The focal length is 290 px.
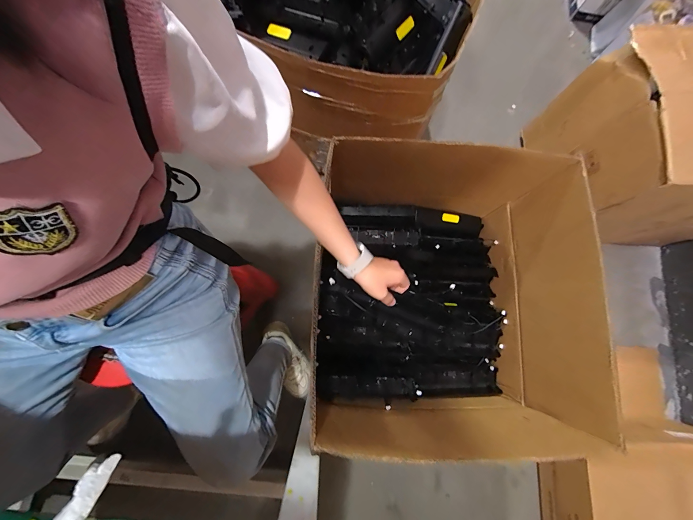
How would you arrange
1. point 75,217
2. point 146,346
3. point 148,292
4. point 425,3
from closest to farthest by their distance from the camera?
point 75,217, point 148,292, point 146,346, point 425,3

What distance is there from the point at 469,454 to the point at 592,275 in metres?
0.41

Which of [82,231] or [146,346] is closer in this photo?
[82,231]

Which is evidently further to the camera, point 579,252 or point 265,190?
point 265,190

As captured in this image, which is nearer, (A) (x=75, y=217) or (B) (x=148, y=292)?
(A) (x=75, y=217)

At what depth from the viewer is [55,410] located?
1.509 ft

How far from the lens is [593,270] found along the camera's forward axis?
1.838 feet

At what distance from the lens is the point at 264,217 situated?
1075 millimetres

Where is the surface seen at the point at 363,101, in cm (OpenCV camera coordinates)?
(4.1, -36.8, 68.4)

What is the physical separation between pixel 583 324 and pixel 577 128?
29.18 inches

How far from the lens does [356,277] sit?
479 millimetres

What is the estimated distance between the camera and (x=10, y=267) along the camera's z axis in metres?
0.21

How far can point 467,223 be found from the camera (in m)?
0.96

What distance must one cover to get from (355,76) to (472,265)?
0.61m

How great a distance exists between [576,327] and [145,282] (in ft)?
2.53

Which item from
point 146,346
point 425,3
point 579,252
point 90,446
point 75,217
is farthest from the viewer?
point 90,446

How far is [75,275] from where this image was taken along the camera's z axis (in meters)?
0.26

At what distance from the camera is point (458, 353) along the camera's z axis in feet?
2.75

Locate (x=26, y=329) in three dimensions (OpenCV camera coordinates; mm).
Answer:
(-357, 78, 329)

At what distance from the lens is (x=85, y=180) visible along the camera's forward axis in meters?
0.19

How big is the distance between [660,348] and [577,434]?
85.2cm

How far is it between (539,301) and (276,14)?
0.93m

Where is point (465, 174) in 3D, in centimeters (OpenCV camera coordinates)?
(27.5, -19.7, 68.1)
